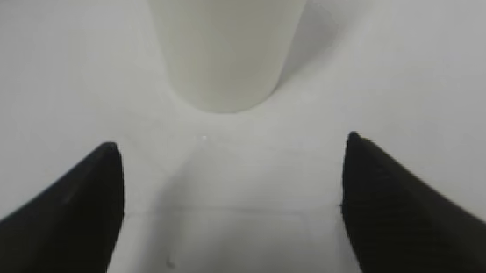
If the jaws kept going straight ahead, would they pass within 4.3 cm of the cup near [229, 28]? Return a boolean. true
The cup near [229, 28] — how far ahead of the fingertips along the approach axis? approx. 0.039 m
